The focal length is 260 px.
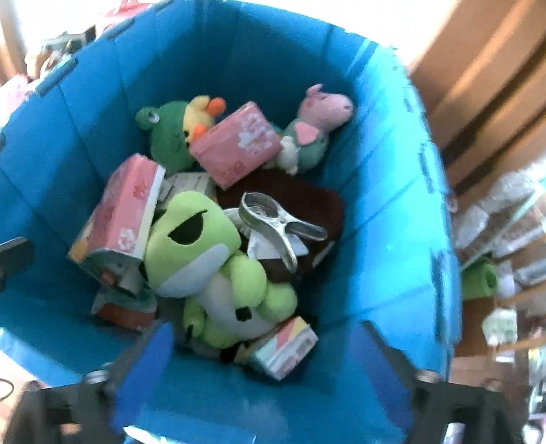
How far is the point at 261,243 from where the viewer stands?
0.289 meters

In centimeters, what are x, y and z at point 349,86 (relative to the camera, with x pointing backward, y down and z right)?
(-42.3, -25.6, 14.3)

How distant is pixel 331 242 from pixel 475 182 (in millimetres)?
612

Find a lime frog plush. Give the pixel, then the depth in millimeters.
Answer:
(192, 237), 254 millimeters

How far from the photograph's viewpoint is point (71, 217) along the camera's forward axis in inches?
8.83

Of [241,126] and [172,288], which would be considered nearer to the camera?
[172,288]

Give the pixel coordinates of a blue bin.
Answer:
[394, 174]

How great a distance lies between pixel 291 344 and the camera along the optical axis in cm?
25.2

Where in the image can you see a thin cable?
(12, 387)

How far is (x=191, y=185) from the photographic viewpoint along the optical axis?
382mm

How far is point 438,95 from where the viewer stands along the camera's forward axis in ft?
1.610

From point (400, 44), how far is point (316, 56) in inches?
12.37

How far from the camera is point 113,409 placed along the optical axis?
53 mm

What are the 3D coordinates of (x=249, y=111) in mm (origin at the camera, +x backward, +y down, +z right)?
(-342, -156, -32)

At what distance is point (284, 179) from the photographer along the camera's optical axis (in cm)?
37.9

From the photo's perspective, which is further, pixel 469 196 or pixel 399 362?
pixel 469 196

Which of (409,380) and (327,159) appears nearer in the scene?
(409,380)

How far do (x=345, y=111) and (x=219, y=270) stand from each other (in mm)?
324

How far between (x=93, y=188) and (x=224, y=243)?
179mm

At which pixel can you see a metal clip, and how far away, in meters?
[281, 225], 0.285 meters

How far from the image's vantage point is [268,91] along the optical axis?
1.519 ft
